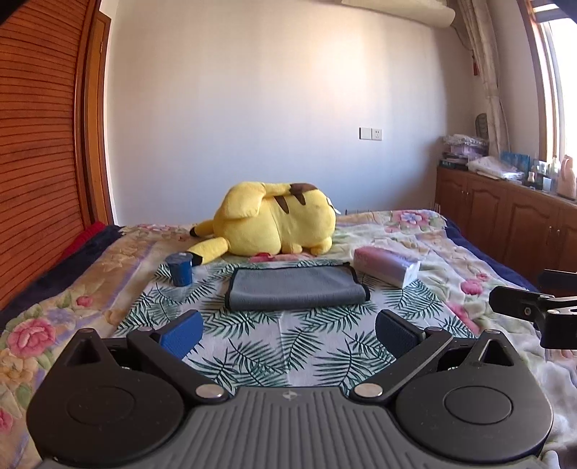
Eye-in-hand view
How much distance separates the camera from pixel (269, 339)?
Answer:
Around 43.8 cm.
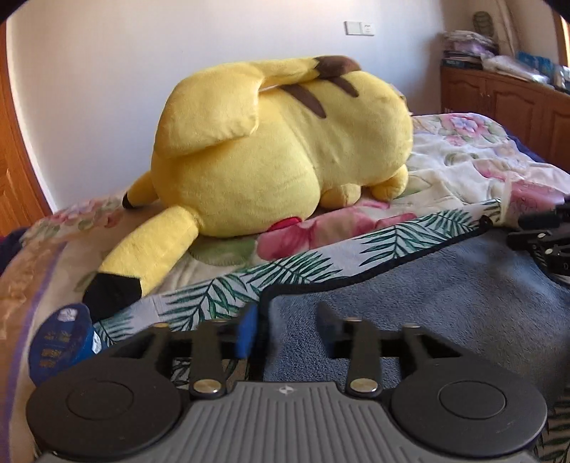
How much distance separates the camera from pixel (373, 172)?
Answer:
Around 35.0 cm.
